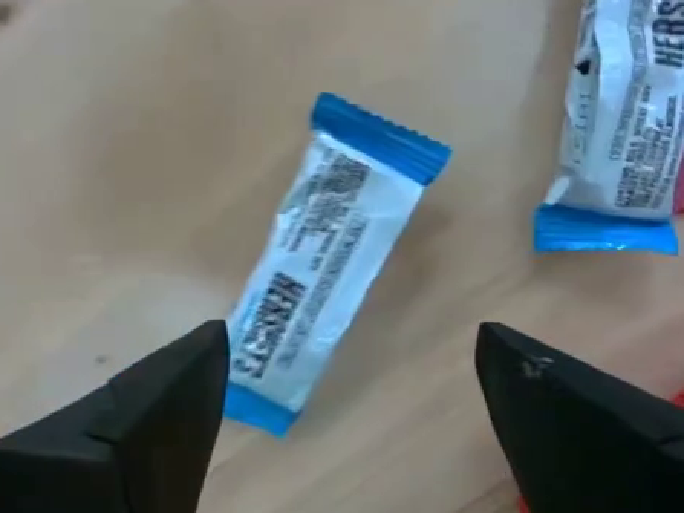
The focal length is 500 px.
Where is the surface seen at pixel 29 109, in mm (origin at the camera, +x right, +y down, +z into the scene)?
(-80, -38, 122)

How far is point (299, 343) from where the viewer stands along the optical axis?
122mm

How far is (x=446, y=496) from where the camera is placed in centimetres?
16.2

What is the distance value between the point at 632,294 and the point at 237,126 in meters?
0.12

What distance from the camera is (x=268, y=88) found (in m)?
0.12

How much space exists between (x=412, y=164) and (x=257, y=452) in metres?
0.10

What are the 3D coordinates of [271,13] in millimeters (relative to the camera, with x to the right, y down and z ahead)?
(-17, -60, 121)

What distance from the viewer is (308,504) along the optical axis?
15.9 cm

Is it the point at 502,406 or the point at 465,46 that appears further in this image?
the point at 465,46

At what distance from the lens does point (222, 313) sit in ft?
0.46

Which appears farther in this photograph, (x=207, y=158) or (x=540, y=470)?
(x=207, y=158)

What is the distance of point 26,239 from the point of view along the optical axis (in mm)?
130

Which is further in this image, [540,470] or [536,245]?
[536,245]

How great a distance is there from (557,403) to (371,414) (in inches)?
3.21

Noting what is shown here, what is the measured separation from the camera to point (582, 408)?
0.07 meters

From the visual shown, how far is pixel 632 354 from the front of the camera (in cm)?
15.3

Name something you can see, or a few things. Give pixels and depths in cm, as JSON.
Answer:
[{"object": "blue-and-white bar", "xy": [319, 261], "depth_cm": 11.7}]

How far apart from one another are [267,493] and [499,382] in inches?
3.78
